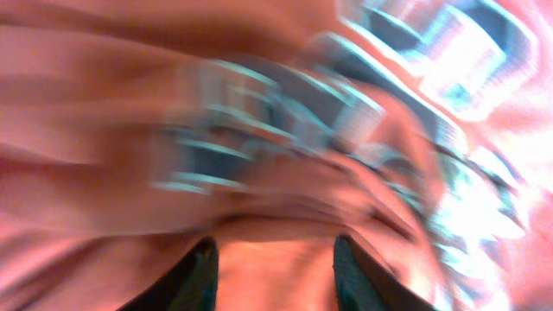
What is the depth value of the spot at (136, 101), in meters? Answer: The distance between the lens and the spot at (136, 101) is 0.108 m.
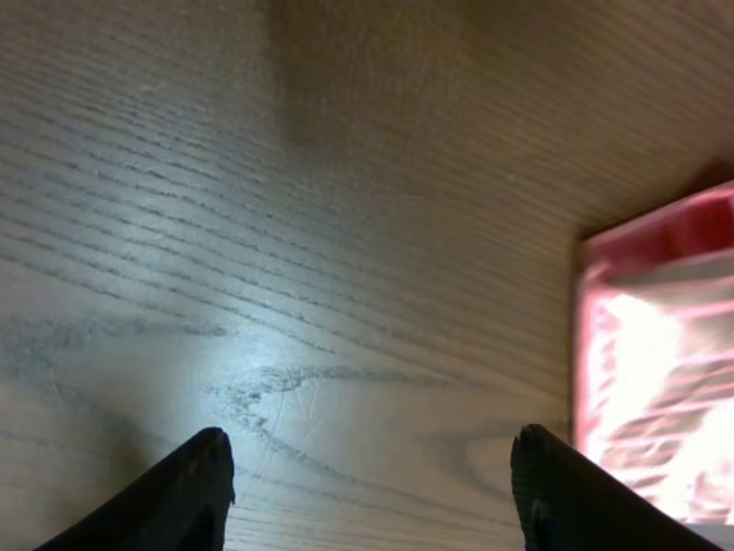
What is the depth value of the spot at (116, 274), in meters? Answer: The distance between the lens and the spot at (116, 274) is 0.189 m.
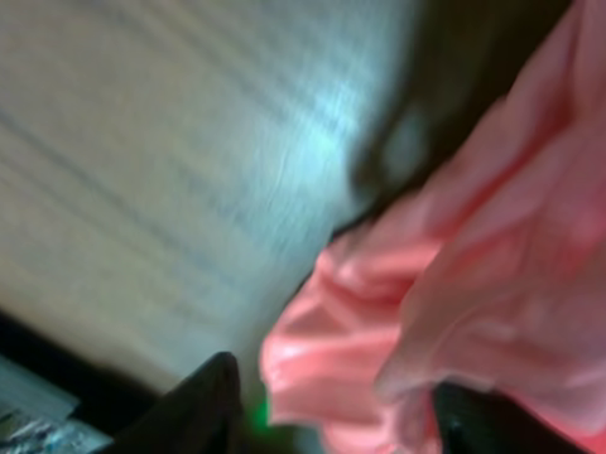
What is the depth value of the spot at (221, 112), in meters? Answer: The distance between the lens and the spot at (221, 112) is 0.126 m.
